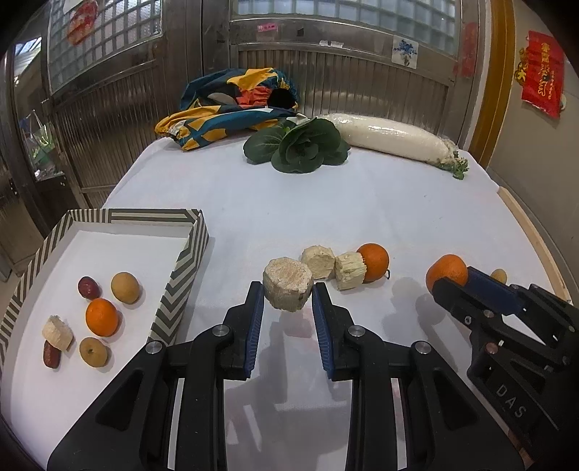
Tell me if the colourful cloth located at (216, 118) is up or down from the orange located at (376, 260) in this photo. up
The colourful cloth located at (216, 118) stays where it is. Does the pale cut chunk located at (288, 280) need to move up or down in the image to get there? up
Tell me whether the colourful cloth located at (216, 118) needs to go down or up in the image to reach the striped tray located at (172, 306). down
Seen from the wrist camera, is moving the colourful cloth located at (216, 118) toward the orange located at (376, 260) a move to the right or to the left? right
